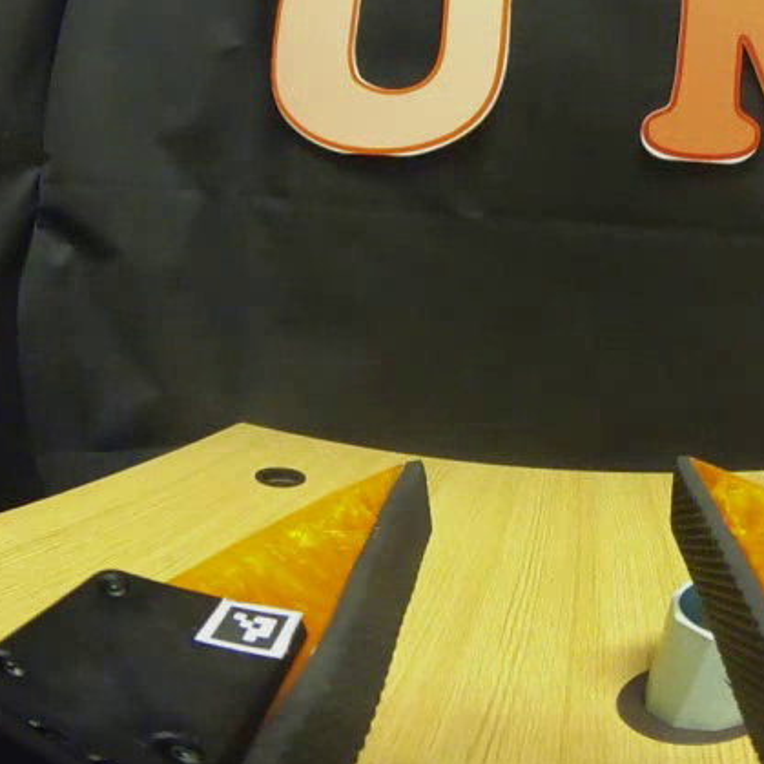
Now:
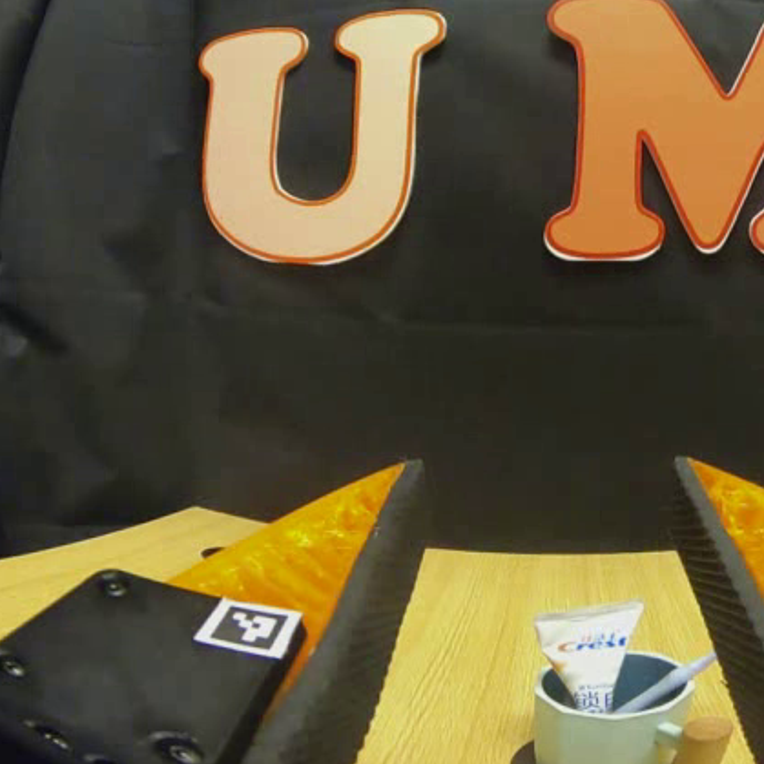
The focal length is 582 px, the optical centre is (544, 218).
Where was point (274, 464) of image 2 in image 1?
[332, 370]
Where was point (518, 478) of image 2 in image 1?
[592, 388]
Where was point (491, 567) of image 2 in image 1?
[556, 486]
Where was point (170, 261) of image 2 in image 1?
[230, 157]
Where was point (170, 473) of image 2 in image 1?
[220, 384]
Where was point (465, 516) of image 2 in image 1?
[530, 427]
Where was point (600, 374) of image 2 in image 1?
[685, 282]
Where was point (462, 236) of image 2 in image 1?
[554, 132]
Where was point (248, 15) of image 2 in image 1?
out of view
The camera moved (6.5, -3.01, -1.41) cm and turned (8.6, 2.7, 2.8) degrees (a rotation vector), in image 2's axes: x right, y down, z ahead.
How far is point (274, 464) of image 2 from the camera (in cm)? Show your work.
In image 1: (332, 370)
Lens distortion: too large to triangulate
Depth by eye ≈ 57.7 cm
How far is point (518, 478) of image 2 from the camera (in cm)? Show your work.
In image 1: (592, 388)
Lens distortion: too large to triangulate
Depth by eye ≈ 58.2 cm
